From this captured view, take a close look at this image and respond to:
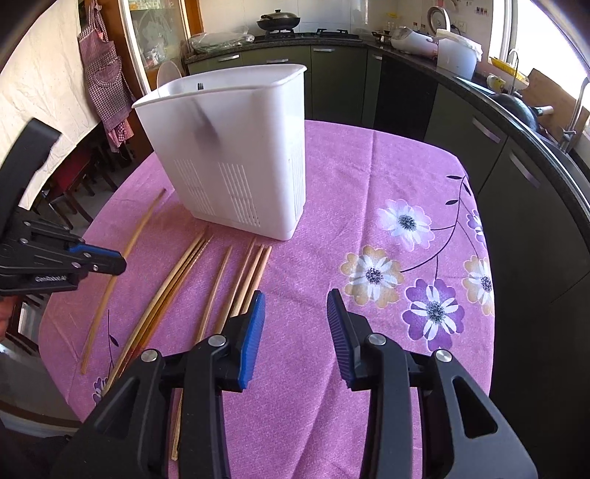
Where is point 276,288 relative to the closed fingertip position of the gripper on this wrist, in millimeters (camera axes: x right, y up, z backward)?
(-16, -5, -75)

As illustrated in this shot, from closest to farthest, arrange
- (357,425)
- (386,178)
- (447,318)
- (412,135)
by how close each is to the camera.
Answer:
(357,425), (447,318), (386,178), (412,135)

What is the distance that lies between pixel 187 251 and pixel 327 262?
0.149 meters

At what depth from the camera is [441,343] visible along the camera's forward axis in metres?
0.159

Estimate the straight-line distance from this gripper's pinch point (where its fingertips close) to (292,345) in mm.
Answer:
65

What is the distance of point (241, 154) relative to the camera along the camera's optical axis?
0.484 ft

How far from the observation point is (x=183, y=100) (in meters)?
0.117

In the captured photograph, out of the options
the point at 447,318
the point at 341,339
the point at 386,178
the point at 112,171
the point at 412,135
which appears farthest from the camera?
the point at 112,171

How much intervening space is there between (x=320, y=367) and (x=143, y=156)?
1559mm

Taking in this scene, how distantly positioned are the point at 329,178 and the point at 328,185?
0.015 m

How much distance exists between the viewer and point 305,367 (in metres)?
0.163

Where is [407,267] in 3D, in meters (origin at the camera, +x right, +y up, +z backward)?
(0.114, -0.024, -0.206)

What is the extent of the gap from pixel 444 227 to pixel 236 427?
0.984ft

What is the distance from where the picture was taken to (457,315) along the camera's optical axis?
171 millimetres

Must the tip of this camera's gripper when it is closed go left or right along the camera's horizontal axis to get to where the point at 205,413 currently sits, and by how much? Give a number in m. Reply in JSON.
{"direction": "left", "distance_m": 0.024}

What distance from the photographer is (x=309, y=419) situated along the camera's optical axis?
13.7 centimetres

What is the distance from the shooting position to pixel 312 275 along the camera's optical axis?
210 millimetres

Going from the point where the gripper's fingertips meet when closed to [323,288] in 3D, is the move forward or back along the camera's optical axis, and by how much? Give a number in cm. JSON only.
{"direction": "forward", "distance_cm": 7.2}

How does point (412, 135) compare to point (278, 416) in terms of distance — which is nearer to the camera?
point (278, 416)

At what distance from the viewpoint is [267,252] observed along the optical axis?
8.82 inches

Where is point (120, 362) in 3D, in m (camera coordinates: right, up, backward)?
(-0.176, -0.123, -0.158)

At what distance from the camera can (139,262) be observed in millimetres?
229

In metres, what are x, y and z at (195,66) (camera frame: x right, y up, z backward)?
(-0.686, 1.251, -1.129)

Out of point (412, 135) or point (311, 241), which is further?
point (412, 135)

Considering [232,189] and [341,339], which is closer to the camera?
[341,339]

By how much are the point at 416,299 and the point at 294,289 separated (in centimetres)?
11.7

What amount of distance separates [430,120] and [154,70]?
1432 mm
